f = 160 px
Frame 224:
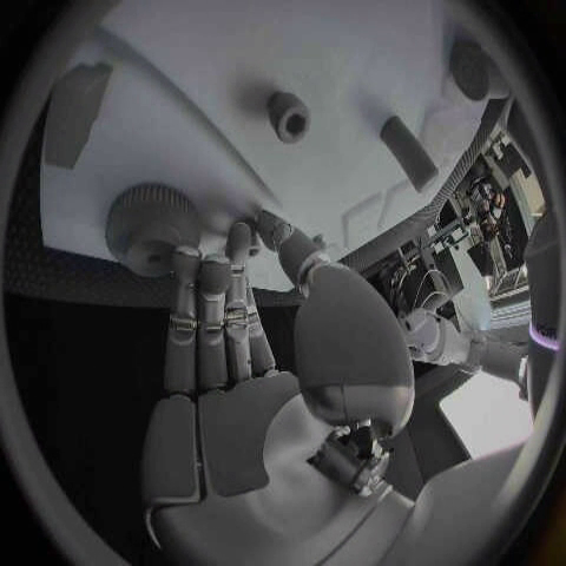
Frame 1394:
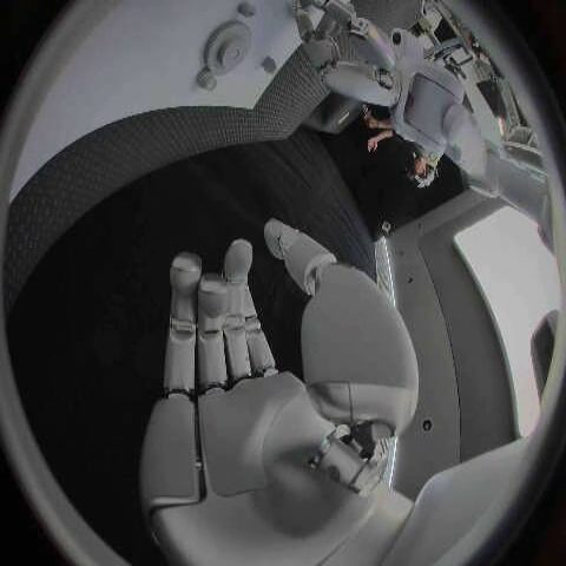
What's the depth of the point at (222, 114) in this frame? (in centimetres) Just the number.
21.7
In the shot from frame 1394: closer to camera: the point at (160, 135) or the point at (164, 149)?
point at (160, 135)
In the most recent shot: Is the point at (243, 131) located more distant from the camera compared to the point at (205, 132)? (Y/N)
Y
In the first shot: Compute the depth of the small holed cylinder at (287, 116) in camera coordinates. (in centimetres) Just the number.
3.9
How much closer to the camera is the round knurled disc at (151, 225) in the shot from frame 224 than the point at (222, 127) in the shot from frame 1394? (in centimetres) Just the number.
18.8
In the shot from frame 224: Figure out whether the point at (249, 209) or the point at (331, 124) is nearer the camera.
point at (331, 124)
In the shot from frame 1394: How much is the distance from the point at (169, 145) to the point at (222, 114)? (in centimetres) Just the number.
10.8
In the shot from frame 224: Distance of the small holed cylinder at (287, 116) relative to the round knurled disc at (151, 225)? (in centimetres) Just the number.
7.3
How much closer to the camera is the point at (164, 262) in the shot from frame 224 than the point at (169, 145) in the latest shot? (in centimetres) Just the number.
9.1
